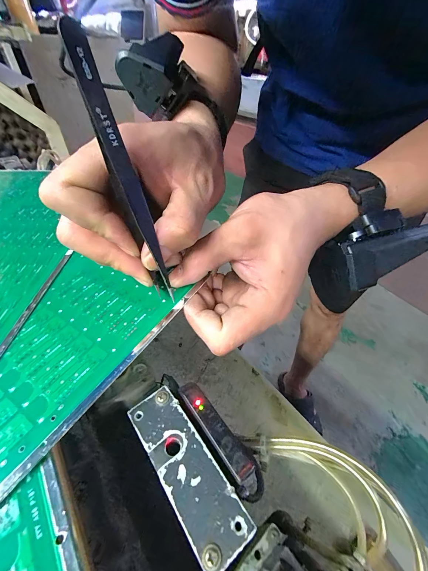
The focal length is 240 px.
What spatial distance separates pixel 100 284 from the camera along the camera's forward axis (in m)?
0.175

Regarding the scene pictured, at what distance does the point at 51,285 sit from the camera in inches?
6.84

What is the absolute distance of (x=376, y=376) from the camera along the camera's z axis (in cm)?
106.6

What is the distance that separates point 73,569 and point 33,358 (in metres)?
0.093

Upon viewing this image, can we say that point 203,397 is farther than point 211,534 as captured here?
Yes

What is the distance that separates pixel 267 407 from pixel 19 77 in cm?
112.7

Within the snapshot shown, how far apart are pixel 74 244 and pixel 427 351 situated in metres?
1.526

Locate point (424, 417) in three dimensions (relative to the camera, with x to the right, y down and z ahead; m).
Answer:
(0.790, 0.496, 0.908)

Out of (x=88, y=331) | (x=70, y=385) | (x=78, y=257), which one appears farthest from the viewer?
(x=78, y=257)

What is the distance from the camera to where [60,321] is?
0.502 feet

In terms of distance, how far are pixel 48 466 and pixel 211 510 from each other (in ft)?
0.244

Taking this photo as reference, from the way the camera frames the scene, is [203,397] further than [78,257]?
No

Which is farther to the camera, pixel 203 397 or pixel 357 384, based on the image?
pixel 357 384

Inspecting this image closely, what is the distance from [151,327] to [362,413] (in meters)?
1.087

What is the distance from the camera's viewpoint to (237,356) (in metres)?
0.343

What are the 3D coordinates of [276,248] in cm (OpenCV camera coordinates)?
(3.9, -2.3, 15.1)

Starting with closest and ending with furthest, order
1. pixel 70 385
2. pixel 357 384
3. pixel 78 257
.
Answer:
pixel 70 385, pixel 78 257, pixel 357 384

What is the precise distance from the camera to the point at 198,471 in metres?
0.119

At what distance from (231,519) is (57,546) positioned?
2.67 inches

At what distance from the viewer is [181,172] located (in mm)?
143

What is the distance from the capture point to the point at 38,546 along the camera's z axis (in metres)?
0.088

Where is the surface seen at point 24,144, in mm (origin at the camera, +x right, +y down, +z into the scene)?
(-614, -455, 781)

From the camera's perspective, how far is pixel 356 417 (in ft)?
2.995
